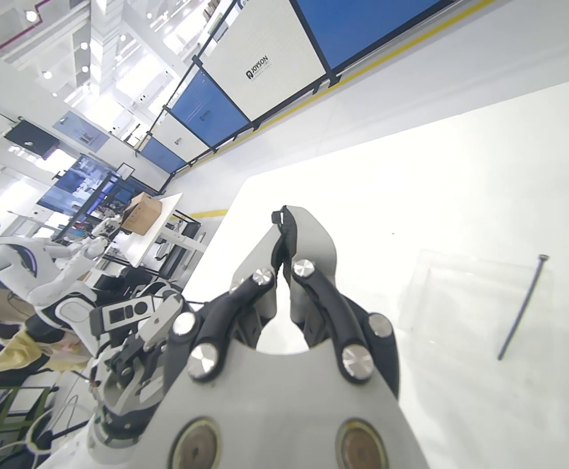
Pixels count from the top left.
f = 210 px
depth of the surface at (345, 242)
Report lengths in feet.
1
What's the camera's distance to the surface at (384, 48), in feet?
6
The surface at (66, 199) — depth, in feet?
12
In terms of distance from the camera, does the surface at (447, 448) exceed the surface at (423, 51)? Write 1 for yes and 0 for no.
0
Estimate the distance that separates the surface at (345, 242) and the surface at (189, 225). Report lengths in feet.
8
Please identify which of the surface at (261, 207) and the surface at (189, 225) is nearest the camera.
surface at (261, 207)
Kindly provide the distance between the surface at (447, 448) and the surface at (66, 199). Report lengths in feet.
18
